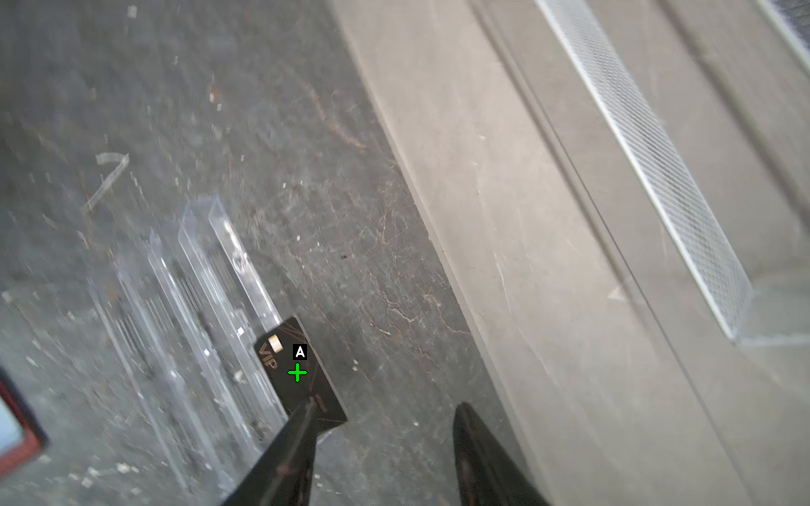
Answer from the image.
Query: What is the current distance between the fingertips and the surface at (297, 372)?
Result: 5.8 inches
